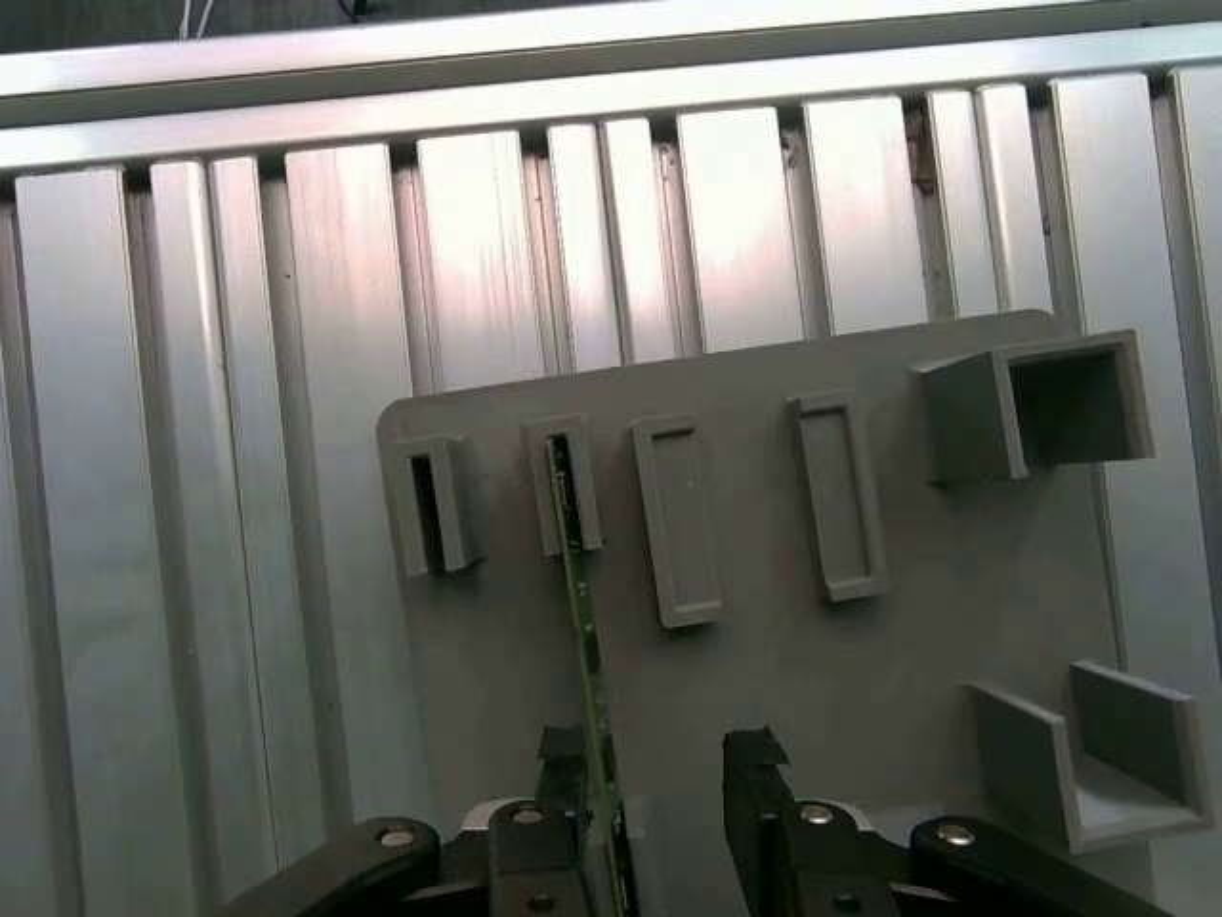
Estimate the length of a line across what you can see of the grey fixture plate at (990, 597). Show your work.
True size ≈ 20.5 cm
Edge pixels: (420, 679), (1104, 577)
Size in pixels = sqrt((1104 - 420)^2 + (679 - 577)^2) = 692 px
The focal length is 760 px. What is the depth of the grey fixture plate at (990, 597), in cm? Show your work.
Depth = focal length * true size / size in pixels = 760 * 20.5 / 692 = 22.5 cm
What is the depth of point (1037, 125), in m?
0.24
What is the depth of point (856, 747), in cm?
22.1
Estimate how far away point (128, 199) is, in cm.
22.9
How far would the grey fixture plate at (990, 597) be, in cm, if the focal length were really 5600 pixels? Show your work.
Depth = focal length * true size / size in pixels = 5600 * 20.5 / 692 = 165.9 cm
